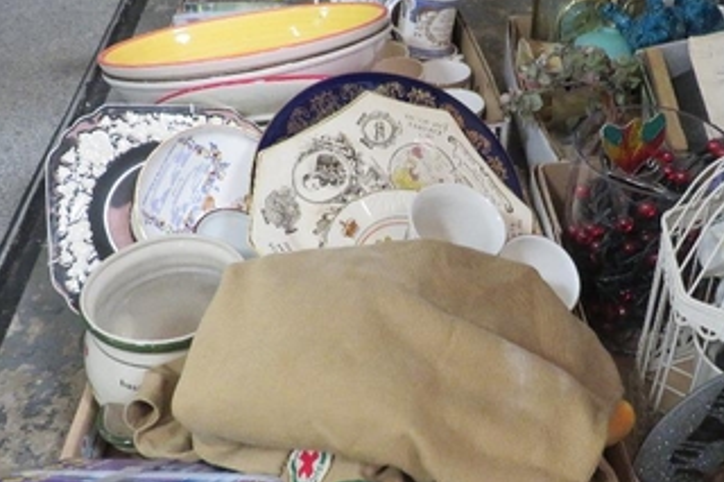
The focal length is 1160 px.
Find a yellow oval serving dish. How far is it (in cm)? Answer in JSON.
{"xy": [243, 41], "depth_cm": 128.8}
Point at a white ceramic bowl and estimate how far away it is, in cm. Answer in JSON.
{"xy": [252, 82], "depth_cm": 119.4}
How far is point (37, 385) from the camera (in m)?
1.18
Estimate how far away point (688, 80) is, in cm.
132.3
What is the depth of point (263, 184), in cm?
104.0
